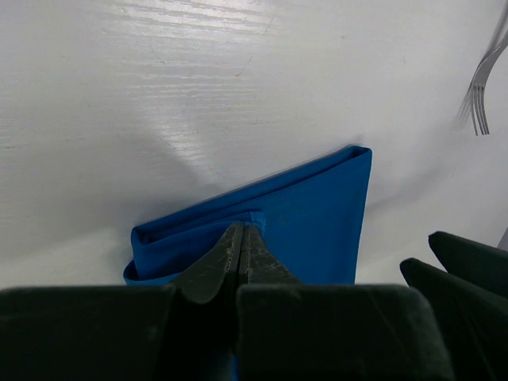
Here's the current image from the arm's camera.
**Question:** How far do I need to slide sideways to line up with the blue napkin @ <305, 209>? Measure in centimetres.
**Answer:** For the blue napkin @ <305, 209>: 4.0 cm right.

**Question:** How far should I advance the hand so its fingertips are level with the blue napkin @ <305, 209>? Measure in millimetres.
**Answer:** Close to 44 mm.

